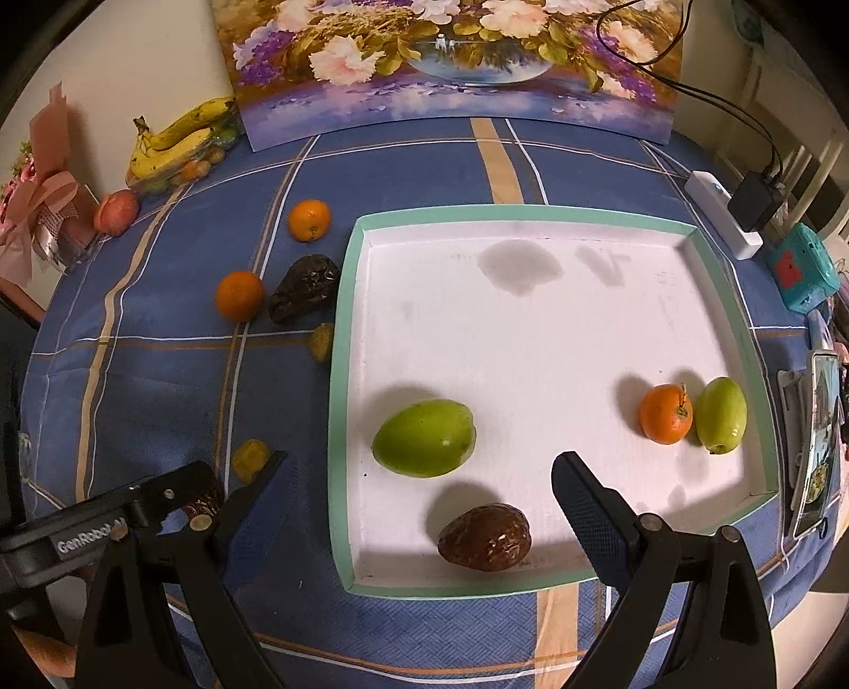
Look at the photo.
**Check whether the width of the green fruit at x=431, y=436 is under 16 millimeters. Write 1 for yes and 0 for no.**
0

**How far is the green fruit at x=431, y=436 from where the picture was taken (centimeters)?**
14.3 centimeters or so.

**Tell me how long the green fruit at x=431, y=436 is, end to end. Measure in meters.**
0.050 meters, roughly.

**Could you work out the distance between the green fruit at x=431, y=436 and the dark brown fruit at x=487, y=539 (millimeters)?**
roughly 55 millimeters

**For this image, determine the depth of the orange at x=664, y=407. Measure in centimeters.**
I'd estimate 14.2 centimeters.

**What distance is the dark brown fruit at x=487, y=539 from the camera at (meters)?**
0.130 meters, roughly.

